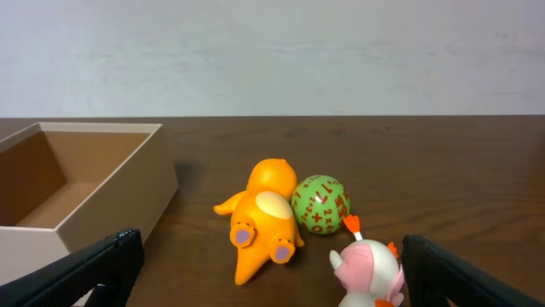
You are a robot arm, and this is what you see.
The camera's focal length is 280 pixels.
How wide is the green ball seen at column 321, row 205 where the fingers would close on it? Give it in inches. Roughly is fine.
2 inches
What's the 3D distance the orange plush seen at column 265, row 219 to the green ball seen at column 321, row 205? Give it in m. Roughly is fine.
0.07 metres
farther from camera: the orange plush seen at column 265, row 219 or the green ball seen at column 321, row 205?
The green ball
